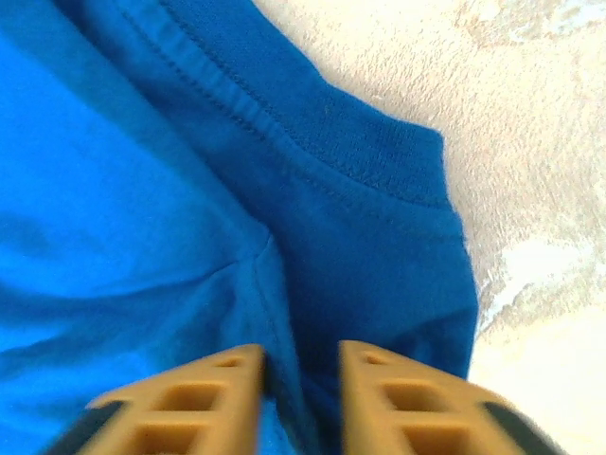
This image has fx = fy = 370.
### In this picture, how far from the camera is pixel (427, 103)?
Roughly 0.086 m

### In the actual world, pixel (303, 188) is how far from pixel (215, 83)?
Roughly 0.032 m

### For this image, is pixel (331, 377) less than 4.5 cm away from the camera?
No

